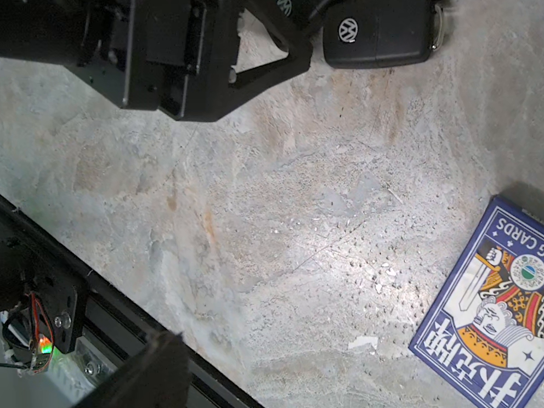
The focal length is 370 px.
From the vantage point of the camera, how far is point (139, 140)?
341 millimetres

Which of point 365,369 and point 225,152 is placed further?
point 225,152

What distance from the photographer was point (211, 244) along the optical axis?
29.3 cm

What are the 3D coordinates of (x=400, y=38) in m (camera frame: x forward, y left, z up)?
(0.185, -0.069, 0.083)

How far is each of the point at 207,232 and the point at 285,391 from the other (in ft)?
0.387

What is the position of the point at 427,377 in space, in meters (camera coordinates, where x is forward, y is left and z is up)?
(0.194, -0.086, -0.090)

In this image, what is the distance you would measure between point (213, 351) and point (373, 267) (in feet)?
0.466

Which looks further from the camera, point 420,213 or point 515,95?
point 420,213

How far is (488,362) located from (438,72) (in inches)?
5.58

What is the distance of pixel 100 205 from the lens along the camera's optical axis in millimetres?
372

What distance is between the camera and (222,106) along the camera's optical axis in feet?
0.636

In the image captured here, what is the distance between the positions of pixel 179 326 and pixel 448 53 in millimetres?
264

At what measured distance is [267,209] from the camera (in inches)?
10.30

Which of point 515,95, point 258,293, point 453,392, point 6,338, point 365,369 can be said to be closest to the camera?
point 515,95

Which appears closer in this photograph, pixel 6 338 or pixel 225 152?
pixel 225 152

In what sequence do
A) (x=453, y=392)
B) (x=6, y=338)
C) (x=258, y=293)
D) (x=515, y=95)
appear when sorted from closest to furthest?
1. (x=515, y=95)
2. (x=453, y=392)
3. (x=258, y=293)
4. (x=6, y=338)

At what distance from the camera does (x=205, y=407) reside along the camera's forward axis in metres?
0.298

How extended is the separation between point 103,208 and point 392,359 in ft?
0.909

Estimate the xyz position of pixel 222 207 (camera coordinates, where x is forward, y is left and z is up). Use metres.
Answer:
(0.286, 0.031, -0.002)

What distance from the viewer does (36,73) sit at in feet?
1.421

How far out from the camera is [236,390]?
0.918 feet

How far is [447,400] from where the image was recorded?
0.613 ft

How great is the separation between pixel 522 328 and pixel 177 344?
148 millimetres
